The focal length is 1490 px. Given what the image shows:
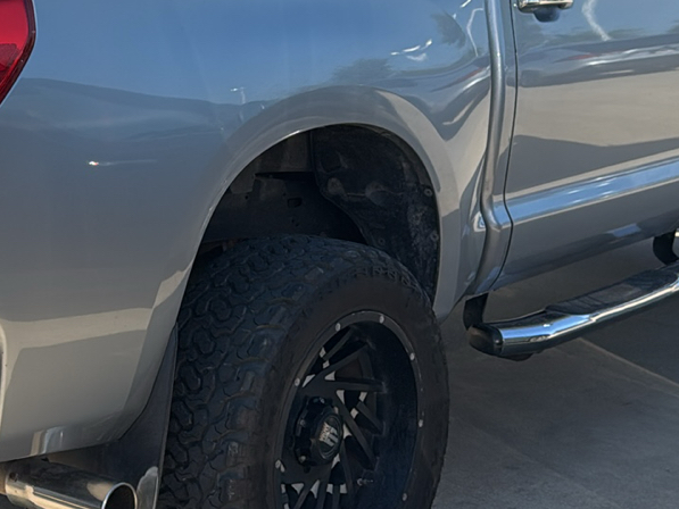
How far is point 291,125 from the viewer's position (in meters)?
2.98

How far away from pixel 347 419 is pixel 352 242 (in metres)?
0.45

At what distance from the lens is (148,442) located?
2875 mm

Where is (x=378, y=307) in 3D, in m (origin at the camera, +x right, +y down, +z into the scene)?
(0.08, 0.11, 3.15)

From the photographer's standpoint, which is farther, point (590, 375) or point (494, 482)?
point (590, 375)

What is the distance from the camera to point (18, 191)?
245 centimetres

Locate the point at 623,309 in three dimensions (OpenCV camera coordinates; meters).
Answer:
(0.75, 0.14, 4.12)

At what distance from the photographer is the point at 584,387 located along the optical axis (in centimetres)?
498

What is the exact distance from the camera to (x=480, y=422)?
15.0 ft

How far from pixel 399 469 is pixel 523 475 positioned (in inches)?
35.3

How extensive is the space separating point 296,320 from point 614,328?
9.80 ft

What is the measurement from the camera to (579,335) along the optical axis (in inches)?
154

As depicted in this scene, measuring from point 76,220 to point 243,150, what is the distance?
0.43 m

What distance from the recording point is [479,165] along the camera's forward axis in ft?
12.0

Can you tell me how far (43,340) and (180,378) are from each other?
1.33 feet

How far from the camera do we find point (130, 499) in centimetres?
283

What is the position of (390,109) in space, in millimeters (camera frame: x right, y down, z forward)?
(109, -316, 3263)

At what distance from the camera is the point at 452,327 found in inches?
226

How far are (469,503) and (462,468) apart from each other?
246mm
